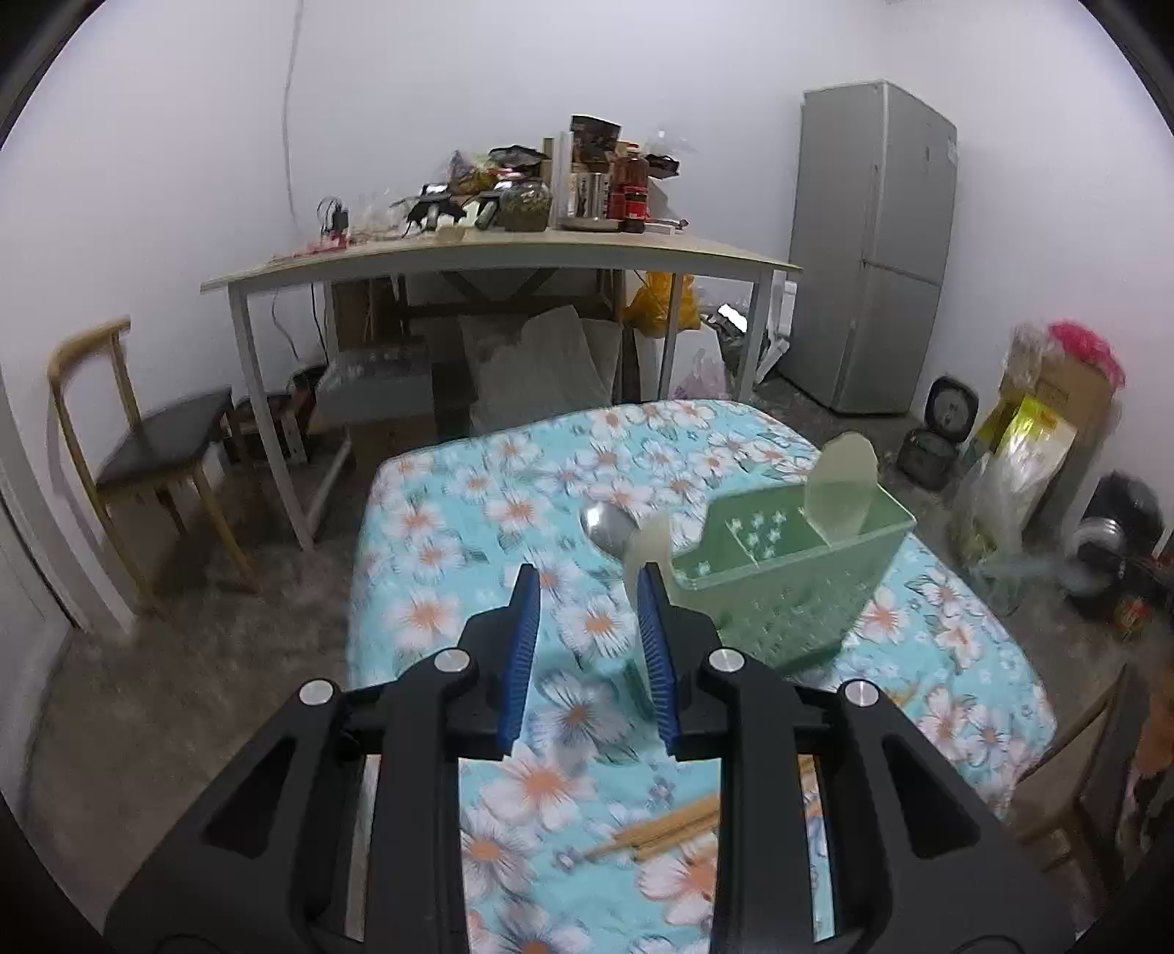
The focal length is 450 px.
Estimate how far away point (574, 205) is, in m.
1.08
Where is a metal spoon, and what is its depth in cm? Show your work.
Location: (609, 525)
Opposite edges: (596, 546), (617, 505)
Apparent size = sqrt((617 - 596)^2 + (546 - 505)^2) = 46 px
True size: about 2.7 cm
Depth = focal length * true size / apparent size = 450 * 2.7 / 46 = 26.4 cm
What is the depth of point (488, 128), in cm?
151.9
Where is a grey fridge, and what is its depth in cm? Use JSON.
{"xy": [878, 157], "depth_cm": 124.5}
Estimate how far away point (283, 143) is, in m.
1.31
